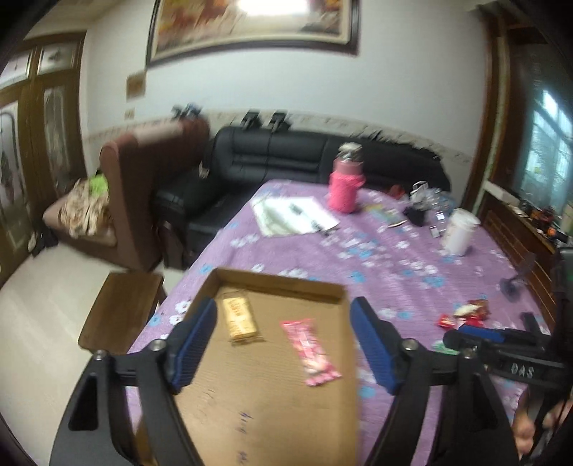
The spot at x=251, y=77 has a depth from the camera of 137 cm.
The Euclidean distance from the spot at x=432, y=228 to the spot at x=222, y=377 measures 66 cm.
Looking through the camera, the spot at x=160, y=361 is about 7 cm away.
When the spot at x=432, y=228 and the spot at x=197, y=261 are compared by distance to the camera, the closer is the spot at x=197, y=261.
